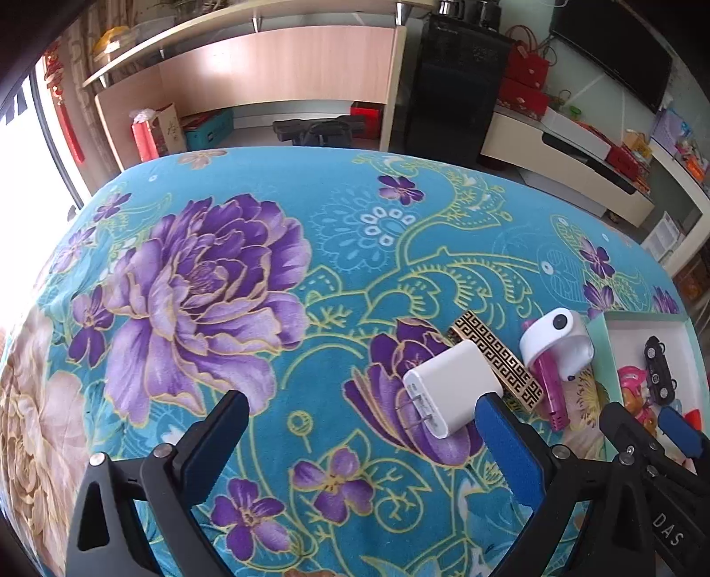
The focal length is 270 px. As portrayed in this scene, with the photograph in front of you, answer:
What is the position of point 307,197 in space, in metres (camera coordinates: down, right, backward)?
(-0.105, -0.048, -0.229)

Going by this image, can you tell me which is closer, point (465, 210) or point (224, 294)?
point (224, 294)

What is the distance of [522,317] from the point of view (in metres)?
0.186

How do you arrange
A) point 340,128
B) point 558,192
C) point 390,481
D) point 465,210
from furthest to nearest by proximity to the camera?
point 558,192 → point 340,128 → point 465,210 → point 390,481

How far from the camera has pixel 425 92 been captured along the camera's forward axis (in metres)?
0.781

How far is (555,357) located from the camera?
15.2 centimetres

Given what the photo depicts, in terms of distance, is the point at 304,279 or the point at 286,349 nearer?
the point at 286,349

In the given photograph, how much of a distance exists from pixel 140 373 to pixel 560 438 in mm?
296

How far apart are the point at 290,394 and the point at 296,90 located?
4.473ft

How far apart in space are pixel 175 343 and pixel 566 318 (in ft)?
0.808

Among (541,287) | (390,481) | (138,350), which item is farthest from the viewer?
(541,287)

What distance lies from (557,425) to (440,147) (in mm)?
1182

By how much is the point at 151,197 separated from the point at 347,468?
34.3cm

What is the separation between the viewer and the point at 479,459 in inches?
5.30

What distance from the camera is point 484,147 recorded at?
0.968 metres

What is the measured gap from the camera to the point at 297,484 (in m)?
0.121

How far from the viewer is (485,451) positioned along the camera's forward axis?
0.137 m

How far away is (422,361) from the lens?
6.54 inches

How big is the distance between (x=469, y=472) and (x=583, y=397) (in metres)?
0.116

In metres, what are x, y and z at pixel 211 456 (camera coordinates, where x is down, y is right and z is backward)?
(0.048, -0.050, -0.073)

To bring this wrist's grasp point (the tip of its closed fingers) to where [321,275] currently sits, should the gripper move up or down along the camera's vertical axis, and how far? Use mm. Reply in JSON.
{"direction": "up", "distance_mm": 61}

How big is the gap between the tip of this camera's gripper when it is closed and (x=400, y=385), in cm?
3.8

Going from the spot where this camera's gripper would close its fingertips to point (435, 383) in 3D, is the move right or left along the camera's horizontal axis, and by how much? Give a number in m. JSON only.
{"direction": "right", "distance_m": 0.039}

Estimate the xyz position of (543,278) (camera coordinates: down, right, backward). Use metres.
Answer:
(-0.031, 0.166, -0.205)

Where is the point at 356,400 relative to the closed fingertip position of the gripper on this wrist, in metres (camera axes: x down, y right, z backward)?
(0.015, -0.002, -0.020)

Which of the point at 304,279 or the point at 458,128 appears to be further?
the point at 458,128

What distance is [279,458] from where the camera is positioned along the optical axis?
0.127 m
